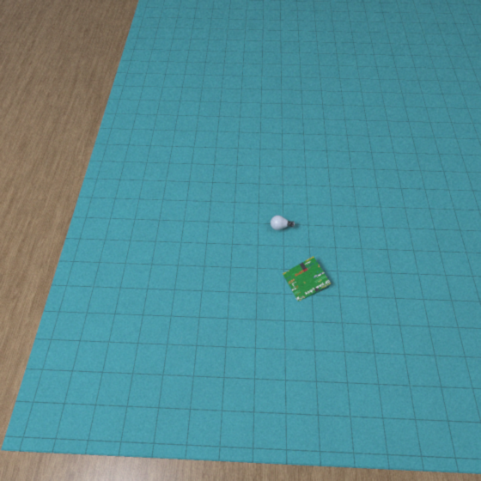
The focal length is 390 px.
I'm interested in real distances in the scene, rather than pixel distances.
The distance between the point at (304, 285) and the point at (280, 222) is 113 millimeters.
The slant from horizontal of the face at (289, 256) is 0°.
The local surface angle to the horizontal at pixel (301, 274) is 18°.
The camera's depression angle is 60°.
